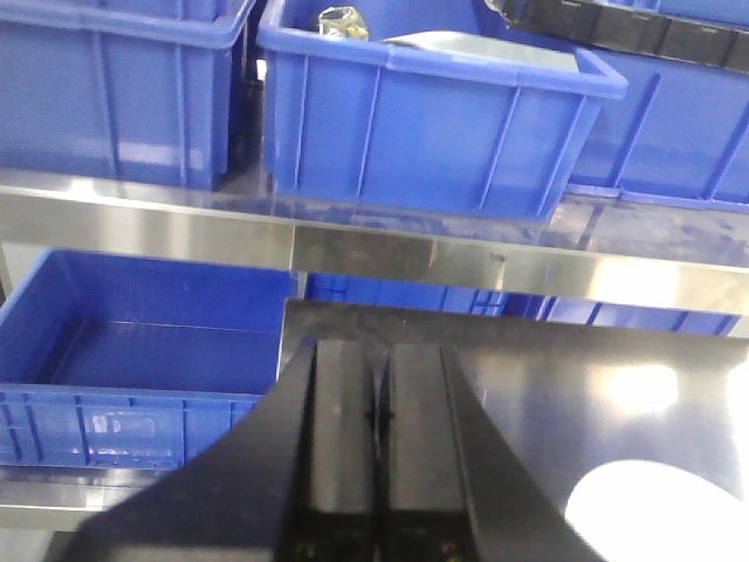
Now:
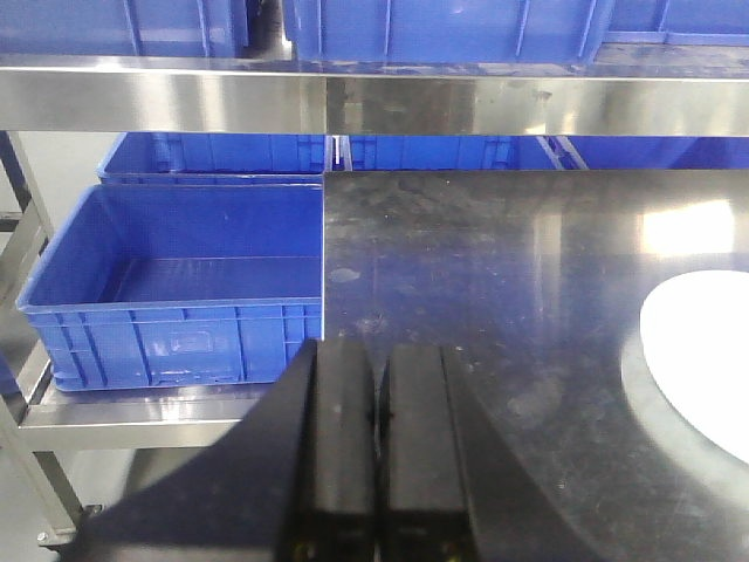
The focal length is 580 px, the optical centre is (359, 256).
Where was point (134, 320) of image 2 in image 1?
[78, 403]
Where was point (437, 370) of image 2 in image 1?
on the gripper
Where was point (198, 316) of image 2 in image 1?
[144, 404]
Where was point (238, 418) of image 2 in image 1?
hidden
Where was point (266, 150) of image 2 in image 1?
hidden
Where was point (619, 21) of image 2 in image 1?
[580, 173]
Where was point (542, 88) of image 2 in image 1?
[498, 251]
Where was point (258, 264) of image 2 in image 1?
[213, 334]
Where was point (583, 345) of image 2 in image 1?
hidden
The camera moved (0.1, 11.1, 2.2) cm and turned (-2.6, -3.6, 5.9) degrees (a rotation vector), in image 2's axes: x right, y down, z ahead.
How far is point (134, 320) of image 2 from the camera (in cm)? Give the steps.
Same point in image 1: (78, 403)
Lens distortion: small
Without the rotation = (78, 403) rotated by (2.6, 3.6, -5.9) degrees = (139, 397)
Parallax in y = 397 - 320 = 77 px
Pixels from centre = 397 - 256 = 141 px
Depth = (focal length · move down - pixels from centre · move ahead) / parallax = (580 · 11.1 - 141 · 2.2) / 77 = (6438 - 310.2) / 77 = 6127.8 / 77 = 79.6 cm
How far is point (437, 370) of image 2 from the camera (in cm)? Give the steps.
Same point in image 1: it moves with the camera, so can't triangulate
Estimated depth ≈ 10.4 cm
